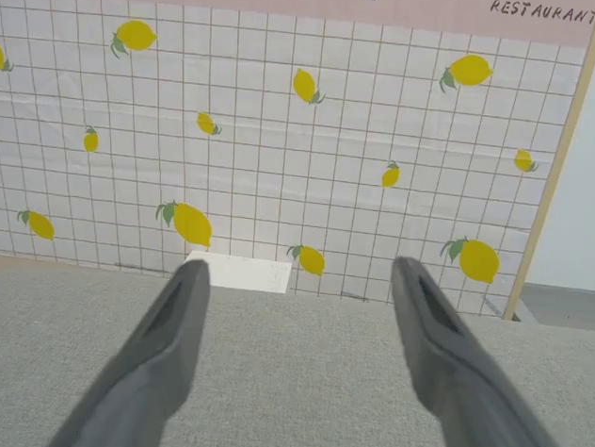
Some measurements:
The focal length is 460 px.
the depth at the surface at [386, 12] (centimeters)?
Roughly 80.2 centimeters.
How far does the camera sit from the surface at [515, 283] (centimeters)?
Roughly 96.6 centimeters.
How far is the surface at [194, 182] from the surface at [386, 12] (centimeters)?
Roughly 47.4 centimeters.
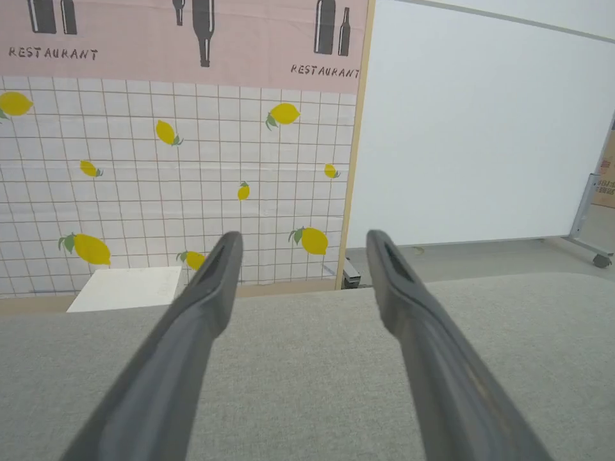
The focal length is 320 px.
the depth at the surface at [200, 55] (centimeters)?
Roughly 67.6 centimeters.
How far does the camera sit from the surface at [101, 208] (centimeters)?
Roughly 75.1 centimeters.
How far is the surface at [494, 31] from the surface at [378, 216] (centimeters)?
Roughly 72.2 centimeters.
